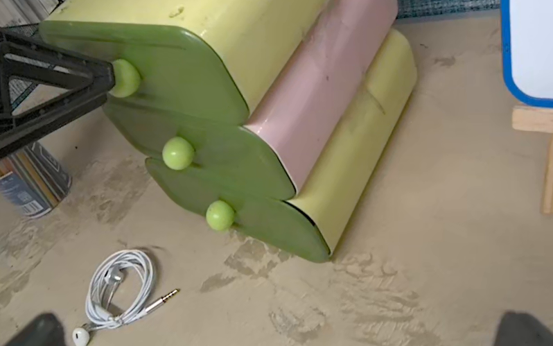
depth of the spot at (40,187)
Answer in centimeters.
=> 58.3 centimeters
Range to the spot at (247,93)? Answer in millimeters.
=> 281 millimeters
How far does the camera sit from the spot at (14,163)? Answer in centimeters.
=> 55.4 centimeters
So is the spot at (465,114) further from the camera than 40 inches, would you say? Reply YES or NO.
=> NO
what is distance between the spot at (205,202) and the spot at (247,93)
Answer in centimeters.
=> 18.6 centimeters
